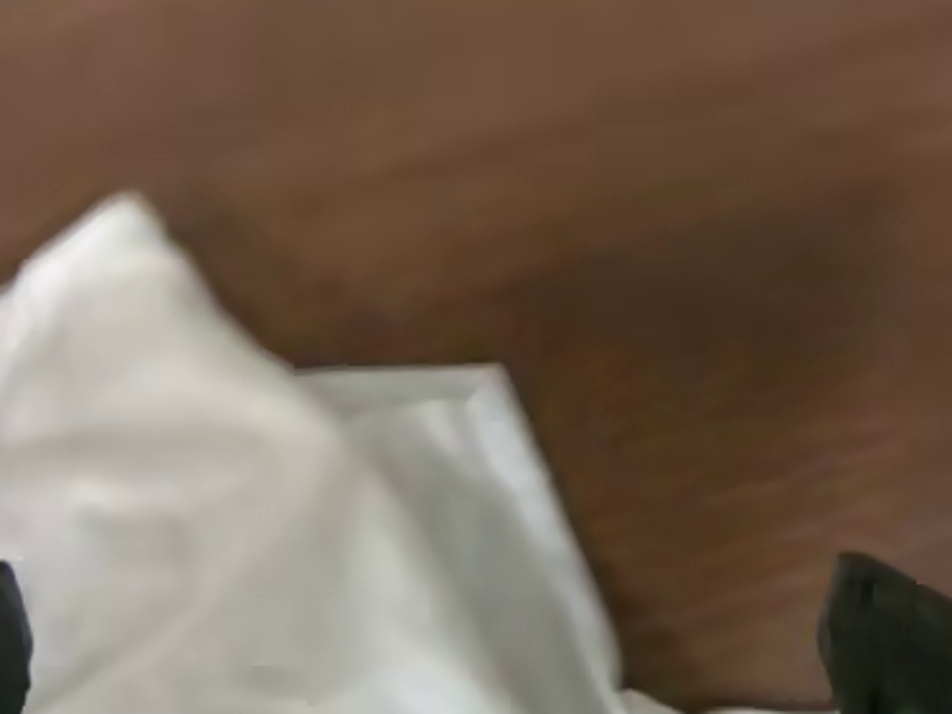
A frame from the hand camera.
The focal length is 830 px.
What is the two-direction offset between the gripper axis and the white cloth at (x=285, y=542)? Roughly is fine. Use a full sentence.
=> Move the gripper 0.03 m to the left and 0.04 m down.
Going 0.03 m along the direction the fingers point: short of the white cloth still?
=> Yes
